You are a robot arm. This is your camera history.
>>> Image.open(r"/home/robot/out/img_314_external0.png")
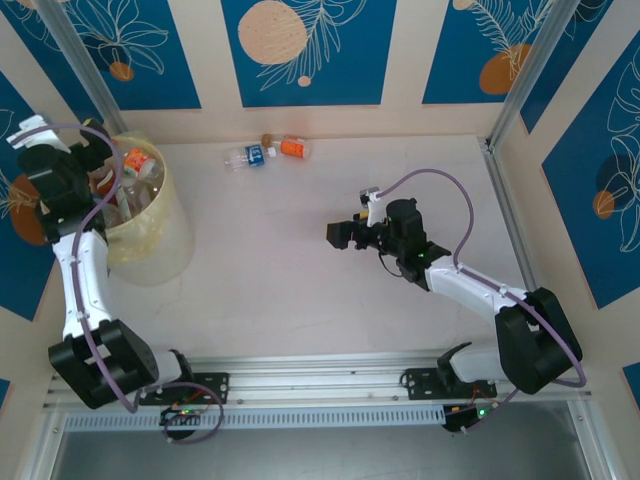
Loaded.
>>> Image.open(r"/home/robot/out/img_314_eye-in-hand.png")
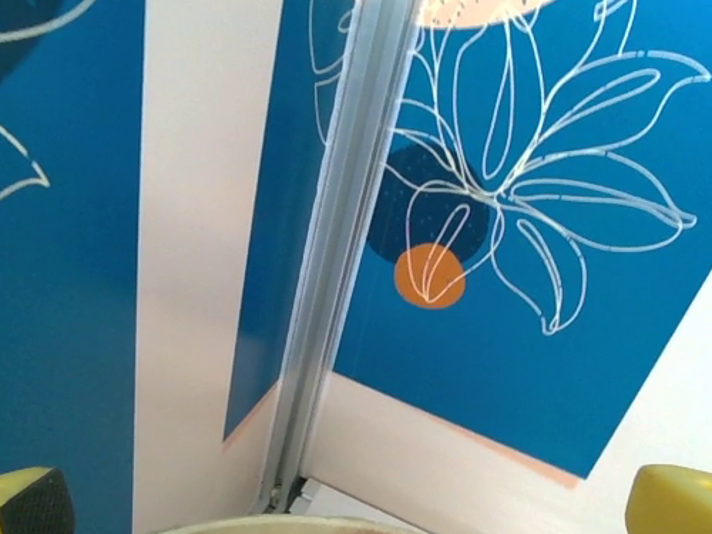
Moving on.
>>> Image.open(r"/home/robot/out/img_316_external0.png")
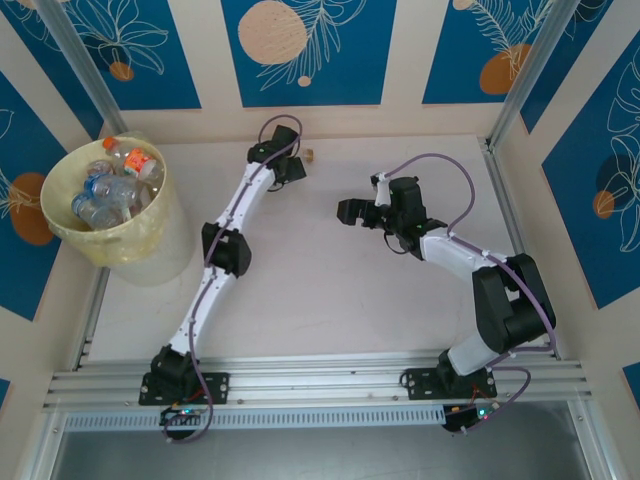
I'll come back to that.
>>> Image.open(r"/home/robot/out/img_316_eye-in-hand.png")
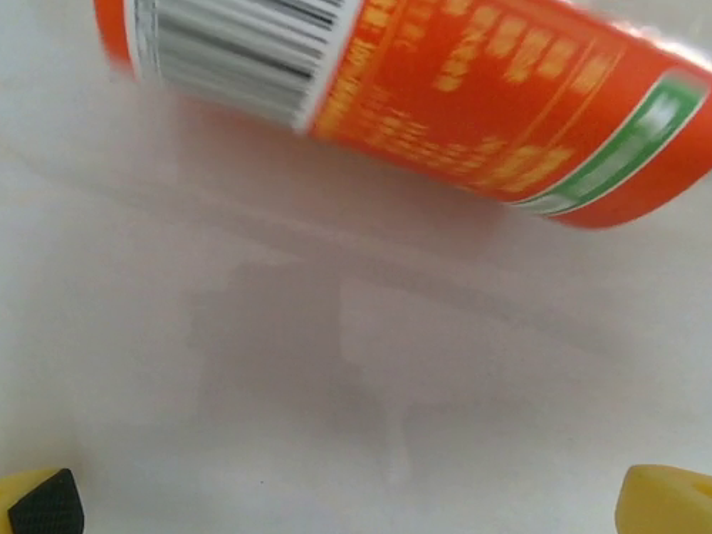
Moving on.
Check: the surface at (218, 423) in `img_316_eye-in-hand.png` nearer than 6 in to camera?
yes

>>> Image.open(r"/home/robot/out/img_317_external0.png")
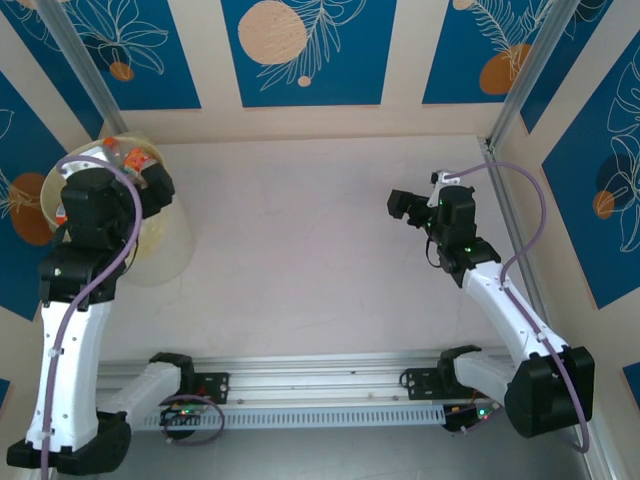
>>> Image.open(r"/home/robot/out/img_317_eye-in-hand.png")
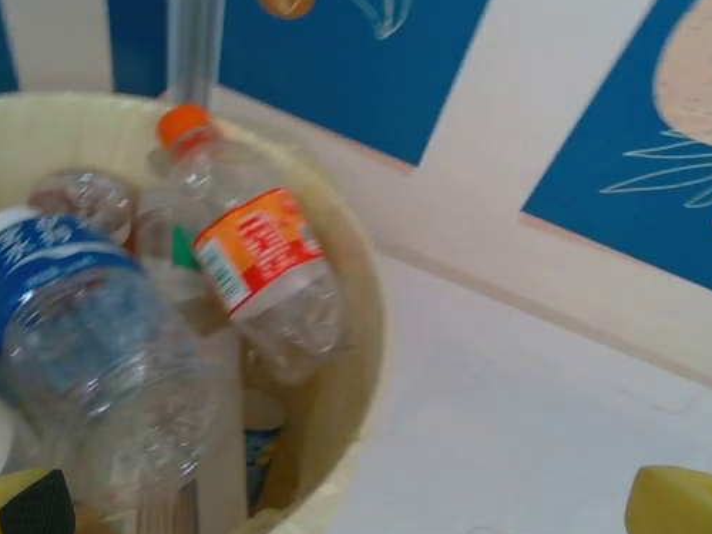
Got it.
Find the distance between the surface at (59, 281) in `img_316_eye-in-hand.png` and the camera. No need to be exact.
Roughly 4 in from the viewpoint.

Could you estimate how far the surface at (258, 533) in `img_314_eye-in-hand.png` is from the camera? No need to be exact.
Roughly 8 in from the viewpoint.

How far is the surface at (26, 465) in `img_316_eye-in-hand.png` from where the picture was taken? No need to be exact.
4 in.

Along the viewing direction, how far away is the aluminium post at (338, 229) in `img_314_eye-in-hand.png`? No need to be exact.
About 18 in.

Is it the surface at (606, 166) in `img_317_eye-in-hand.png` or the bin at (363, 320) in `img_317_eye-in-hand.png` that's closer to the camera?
Pretty sure it's the bin at (363, 320) in `img_317_eye-in-hand.png`.

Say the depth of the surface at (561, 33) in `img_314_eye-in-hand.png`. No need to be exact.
Roughly 15 in.

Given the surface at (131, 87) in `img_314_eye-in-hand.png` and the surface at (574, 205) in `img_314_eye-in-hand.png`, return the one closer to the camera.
The surface at (131, 87) in `img_314_eye-in-hand.png` is nearer the lens.

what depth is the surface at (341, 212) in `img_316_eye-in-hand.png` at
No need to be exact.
About 4 in from the camera.

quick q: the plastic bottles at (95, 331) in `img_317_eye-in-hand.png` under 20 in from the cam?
yes

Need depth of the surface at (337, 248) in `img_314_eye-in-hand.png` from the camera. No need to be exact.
Looks like 19 in.

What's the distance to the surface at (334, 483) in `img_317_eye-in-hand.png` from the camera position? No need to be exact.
Around 8 in.

